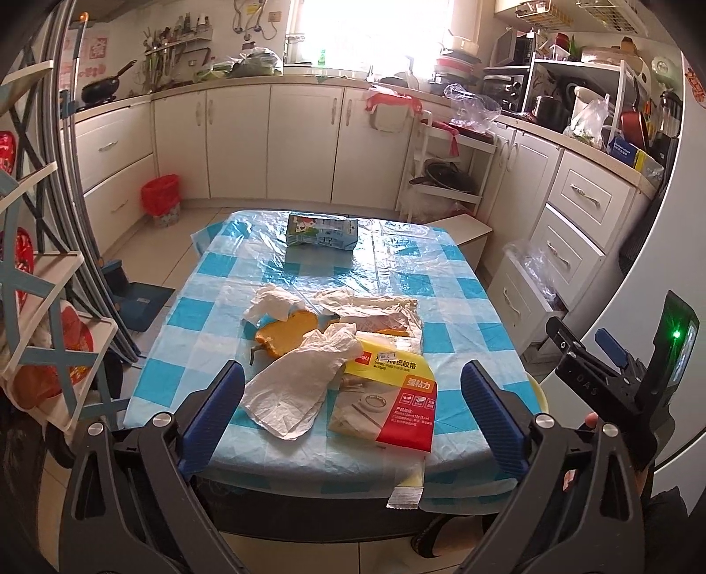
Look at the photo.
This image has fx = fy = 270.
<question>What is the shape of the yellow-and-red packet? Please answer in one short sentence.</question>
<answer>The packet is roughly rectangular.</answer>
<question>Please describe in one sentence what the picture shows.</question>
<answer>The picture shows a kitchen with white cabinets, where a gripper is positioned in front of a table that holds crumpled paper, packaging and other small items.</answer>
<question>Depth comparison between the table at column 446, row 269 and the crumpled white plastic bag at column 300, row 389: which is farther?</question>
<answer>In this photo, of the table at column 446, row 269 and the crumpled white plastic bag at column 300, row 389, the more distant one is the table.</answer>
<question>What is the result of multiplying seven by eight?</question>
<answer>It is fifty-six.</answer>
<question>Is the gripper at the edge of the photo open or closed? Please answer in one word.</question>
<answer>Open</answer>
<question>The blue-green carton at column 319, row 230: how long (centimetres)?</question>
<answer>At its longest, the blue-green carton at column 319, row 230 measures roughly 12.5 cm.</answer>
